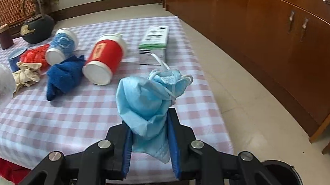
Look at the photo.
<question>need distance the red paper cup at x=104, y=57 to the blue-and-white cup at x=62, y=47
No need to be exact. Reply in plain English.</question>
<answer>distance from the red paper cup at x=104, y=57 to the blue-and-white cup at x=62, y=47 is roughly 6 inches</answer>
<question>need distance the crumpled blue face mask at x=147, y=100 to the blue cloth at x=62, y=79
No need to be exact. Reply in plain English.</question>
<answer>distance from the crumpled blue face mask at x=147, y=100 to the blue cloth at x=62, y=79 is roughly 8 inches</answer>
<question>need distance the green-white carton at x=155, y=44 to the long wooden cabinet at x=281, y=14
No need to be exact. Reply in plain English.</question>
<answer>distance from the green-white carton at x=155, y=44 to the long wooden cabinet at x=281, y=14 is roughly 31 inches</answer>
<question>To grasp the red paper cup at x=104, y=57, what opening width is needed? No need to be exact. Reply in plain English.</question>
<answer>The real width of the red paper cup at x=104, y=57 is roughly 2 inches.</answer>
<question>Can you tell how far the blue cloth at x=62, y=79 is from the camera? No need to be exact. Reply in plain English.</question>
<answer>In camera coordinates, the blue cloth at x=62, y=79 has a depth of 10 inches.</answer>
